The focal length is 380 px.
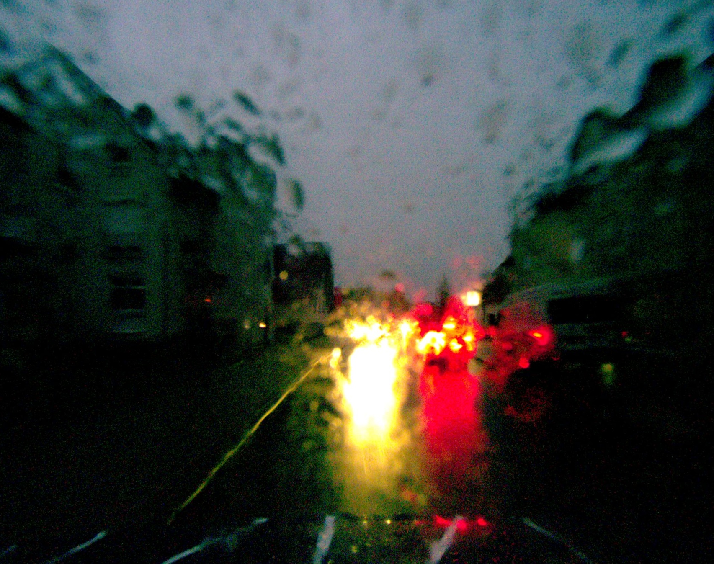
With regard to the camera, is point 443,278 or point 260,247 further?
point 443,278

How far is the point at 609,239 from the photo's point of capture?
1656 cm

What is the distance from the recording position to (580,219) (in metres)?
18.5

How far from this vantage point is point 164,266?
16.2m

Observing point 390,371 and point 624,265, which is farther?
point 624,265

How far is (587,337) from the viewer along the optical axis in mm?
10391

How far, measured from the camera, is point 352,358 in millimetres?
16683

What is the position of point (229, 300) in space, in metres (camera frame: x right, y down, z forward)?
(-6.49, 0.93, 19.04)

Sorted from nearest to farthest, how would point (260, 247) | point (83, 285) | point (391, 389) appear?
1. point (391, 389)
2. point (83, 285)
3. point (260, 247)

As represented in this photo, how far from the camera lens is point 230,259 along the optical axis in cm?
1919

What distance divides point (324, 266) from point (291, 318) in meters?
5.65

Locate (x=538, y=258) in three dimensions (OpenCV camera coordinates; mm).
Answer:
(10398, -1262, 22978)

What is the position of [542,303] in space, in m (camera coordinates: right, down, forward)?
(5.22, 0.63, 11.20)

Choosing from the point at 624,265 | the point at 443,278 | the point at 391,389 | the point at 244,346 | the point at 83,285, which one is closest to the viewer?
the point at 391,389

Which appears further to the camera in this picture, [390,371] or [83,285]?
[83,285]

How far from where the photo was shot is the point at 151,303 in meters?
16.1

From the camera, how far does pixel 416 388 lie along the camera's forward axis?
928 cm

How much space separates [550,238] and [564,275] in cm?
272

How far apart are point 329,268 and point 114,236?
2353 centimetres

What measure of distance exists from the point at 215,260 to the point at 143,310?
14.6 ft

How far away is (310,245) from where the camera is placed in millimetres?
36916

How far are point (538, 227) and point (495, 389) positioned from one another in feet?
53.9

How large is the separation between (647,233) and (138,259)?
19.3 meters
